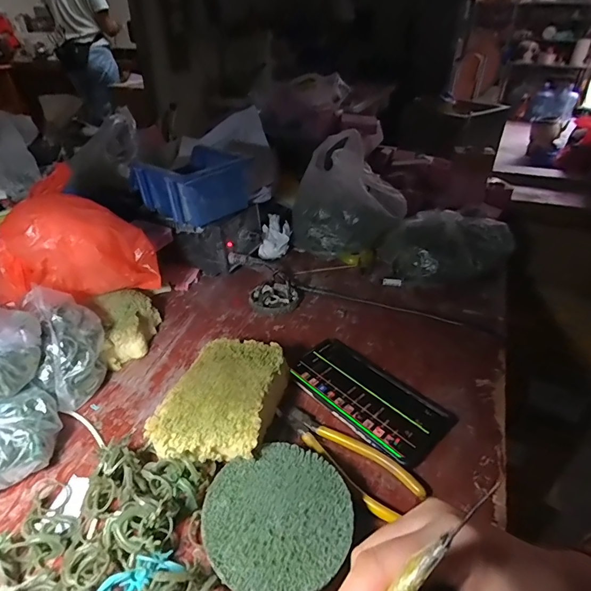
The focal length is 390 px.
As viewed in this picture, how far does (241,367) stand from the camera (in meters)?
0.39

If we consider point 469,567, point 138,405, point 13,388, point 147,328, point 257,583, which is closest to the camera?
point 469,567

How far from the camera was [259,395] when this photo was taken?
0.35m

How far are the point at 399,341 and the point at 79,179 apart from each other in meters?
0.59

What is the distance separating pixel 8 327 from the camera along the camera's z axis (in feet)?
1.17

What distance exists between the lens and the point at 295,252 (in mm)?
690

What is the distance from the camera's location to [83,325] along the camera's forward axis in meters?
0.41

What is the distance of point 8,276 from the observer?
454 millimetres

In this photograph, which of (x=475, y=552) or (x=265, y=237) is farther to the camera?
(x=265, y=237)

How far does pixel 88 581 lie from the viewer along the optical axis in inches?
10.18

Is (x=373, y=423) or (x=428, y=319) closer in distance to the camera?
(x=373, y=423)

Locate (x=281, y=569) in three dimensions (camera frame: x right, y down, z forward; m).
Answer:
(-0.009, 0.182, 0.260)

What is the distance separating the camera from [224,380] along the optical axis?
14.63 inches

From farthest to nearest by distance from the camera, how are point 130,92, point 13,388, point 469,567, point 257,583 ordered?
point 130,92 → point 13,388 → point 257,583 → point 469,567

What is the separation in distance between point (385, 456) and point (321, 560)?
11.0 centimetres

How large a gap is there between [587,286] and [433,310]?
345 millimetres

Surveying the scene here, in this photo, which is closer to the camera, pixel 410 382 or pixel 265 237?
pixel 410 382

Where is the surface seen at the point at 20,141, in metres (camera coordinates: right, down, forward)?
(-0.476, -0.266, 0.677)

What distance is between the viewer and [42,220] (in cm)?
40.4

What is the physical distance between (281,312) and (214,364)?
163 mm

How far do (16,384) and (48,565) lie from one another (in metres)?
0.15

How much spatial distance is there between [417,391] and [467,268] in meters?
0.25

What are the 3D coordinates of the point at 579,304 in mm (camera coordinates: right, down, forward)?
(507, 17, 698)
